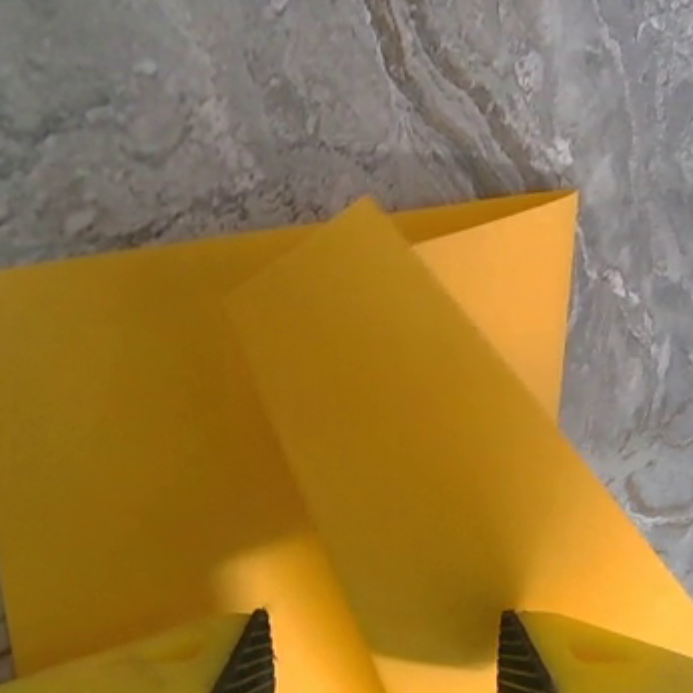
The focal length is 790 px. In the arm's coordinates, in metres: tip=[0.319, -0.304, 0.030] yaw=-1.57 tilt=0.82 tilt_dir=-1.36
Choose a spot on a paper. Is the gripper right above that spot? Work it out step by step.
Paper: pixel (365, 419)
Where the gripper would land: (352, 635)
Offset right in the picture ~ 0.003 m
Offset up in the picture ~ 0.028 m
Picture right, in the arm's axes = (cos(yaw), sin(yaw)) = (cos(-1.57), sin(-1.57)) = (0.001, -1.000)
Picture up, in the arm's axes = (-sin(yaw), cos(yaw)) = (1.000, 0.001)
Move = offset right * picture right + offset up * picture up = 0.003 * (0.001, -1.000) + 0.028 * (1.000, 0.001) = (0.028, -0.003) m
Goal = tip + move = (0.319, -0.304) + (0.028, -0.003) = (0.347, -0.307) m
Distance to move = sqrt(0.028**2 + (-0.003)**2) = 0.028 m
Lined up (within 0.02 m)? 0.028 >= 0.02, so no
